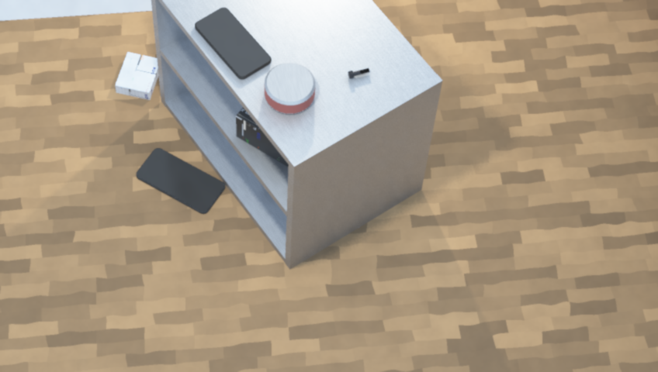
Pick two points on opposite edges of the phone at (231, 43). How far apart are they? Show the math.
Physical span ≈ 6.7 cm
Endpoints: (219, 55), (247, 30)
Span in the image = sqrt((247 - 219)^2 + (55 - 30)^2) = 38 px
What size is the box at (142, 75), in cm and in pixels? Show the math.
Physical span ≈ 7.2 cm
Endpoints: (120, 71), (156, 79)
Span in the image = sqrt((156 - 120)^2 + (79 - 71)^2) = 37 px
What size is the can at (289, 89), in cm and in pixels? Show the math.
Physical span ≈ 8.8 cm
Endpoints: (289, 63), (289, 113)
Span in the image = 113 - 63 = 50 px
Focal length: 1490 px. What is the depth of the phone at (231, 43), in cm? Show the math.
Distance from the camera = focal length * physical span / span in the image = 1490 * 6.7 / 38 = 262.7 cm
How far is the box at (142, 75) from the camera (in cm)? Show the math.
Distance from the camera = focal length * physical span / span in the image = 1490 * 7.2 / 37 = 289.9 cm
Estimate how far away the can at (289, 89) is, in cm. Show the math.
Distance from the camera = focal length * physical span / span in the image = 1490 * 8.8 / 50 = 262.2 cm
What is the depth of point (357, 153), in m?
2.55
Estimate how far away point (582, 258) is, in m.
2.79
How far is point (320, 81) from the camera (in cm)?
252.0
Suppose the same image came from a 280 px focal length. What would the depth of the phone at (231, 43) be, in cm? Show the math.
Distance from the camera = focal length * physical span / span in the image = 280 * 6.7 / 38 = 49.4 cm
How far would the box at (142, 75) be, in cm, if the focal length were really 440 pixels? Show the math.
Distance from the camera = focal length * physical span / span in the image = 440 * 7.2 / 37 = 85.6 cm
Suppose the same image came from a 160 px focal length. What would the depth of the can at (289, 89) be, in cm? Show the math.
Distance from the camera = focal length * physical span / span in the image = 160 * 8.8 / 50 = 28.2 cm
